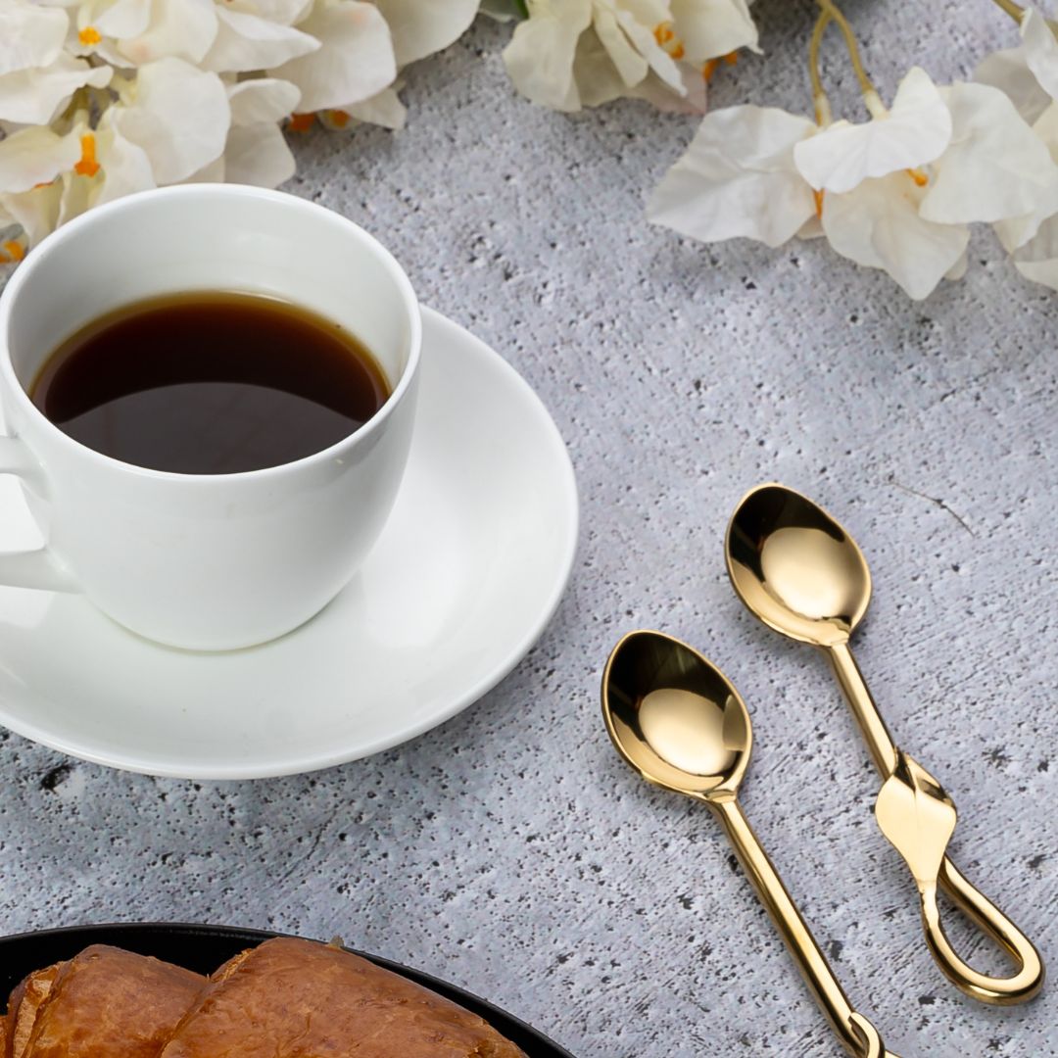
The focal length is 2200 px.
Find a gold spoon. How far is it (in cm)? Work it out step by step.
Pixel: (911, 802)
Endpoints: (754, 489), (1008, 1001)
Size in the image = √((1008 − 754)² + (1001 − 489)²) = 572 px
Actual size ≈ 11.4 cm
Distance from the camera = focal length × actual size ÷ size in the image = 2200 × 11.4 ÷ 572 = 43.8 cm
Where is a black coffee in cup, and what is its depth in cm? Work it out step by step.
Pixel: (211, 382)
Endpoints: (33, 385), (385, 382)
Size in the image = √((385 − 33)² + (385 − 382)²) = 352 px
Actual size ≈ 6.5 cm
Distance from the camera = focal length × actual size ÷ size in the image = 2200 × 6.5 ÷ 352 = 40.6 cm
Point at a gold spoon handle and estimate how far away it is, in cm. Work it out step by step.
Pixel: (935, 856)
Endpoints: (833, 647), (1010, 1002)
Size in the image = √((1010 − 833)² + (1002 − 647)²) = 397 px
Actual size ≈ 7.4 cm
Distance from the camera = focal length × actual size ÷ size in the image = 2200 × 7.4 ÷ 397 = 41.0 cm
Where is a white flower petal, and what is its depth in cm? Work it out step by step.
Pixel: (738, 177)
Endpoints: (655, 222), (814, 131)
Size in the image = √((814 − 655)² + (222 − 131)²) = 183 px
Actual size ≈ 4.1 cm
Distance from the camera = focal length × actual size ÷ size in the image = 2200 × 4.1 ÷ 183 = 49.3 cm
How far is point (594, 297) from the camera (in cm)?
49.8
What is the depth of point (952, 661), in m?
0.448
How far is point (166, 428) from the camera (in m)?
0.397
